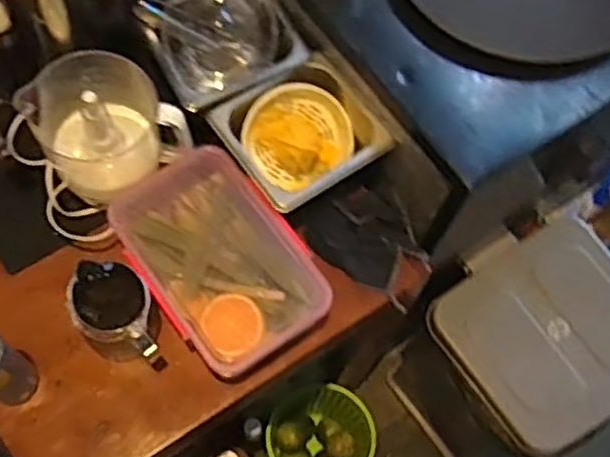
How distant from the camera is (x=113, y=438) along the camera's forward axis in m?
0.798

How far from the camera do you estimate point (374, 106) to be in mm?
882

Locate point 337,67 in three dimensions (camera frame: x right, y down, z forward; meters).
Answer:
(0.038, -0.192, 0.907)

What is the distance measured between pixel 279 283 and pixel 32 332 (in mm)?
308

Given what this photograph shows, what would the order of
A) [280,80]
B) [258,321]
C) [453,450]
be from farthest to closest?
[453,450] → [280,80] → [258,321]

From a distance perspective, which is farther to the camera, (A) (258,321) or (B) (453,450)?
(B) (453,450)

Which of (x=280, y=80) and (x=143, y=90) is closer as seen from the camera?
(x=143, y=90)

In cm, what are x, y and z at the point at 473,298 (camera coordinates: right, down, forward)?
(27.6, 11.7, 118.6)

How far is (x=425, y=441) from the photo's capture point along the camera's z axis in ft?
4.729

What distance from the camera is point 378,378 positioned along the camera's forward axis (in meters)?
1.498

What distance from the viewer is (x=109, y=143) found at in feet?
2.860

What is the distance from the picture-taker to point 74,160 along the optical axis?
0.870 metres

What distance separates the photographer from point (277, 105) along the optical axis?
0.925 m

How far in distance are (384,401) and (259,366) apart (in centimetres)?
68.5

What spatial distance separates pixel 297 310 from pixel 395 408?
0.722m

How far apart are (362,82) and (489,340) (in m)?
0.509

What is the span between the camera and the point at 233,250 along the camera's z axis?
32.88 inches

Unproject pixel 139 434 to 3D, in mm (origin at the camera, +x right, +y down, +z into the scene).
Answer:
(-193, 239, 804)

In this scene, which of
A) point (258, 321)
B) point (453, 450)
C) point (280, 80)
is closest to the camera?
point (258, 321)

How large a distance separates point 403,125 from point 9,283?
0.517 metres

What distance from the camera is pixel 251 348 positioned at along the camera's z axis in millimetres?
798

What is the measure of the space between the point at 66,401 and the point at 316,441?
74.4cm

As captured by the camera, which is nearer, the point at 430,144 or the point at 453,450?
the point at 430,144
